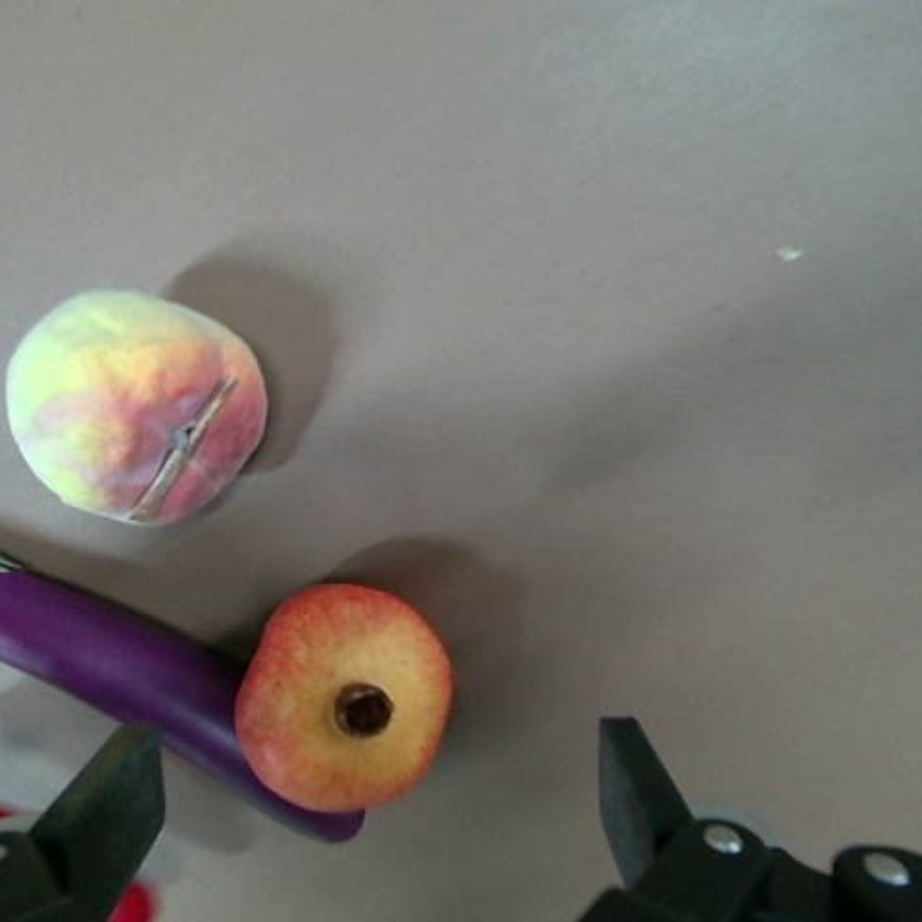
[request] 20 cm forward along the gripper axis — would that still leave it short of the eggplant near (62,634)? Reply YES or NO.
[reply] NO.
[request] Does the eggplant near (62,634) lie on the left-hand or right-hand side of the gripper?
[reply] Left.
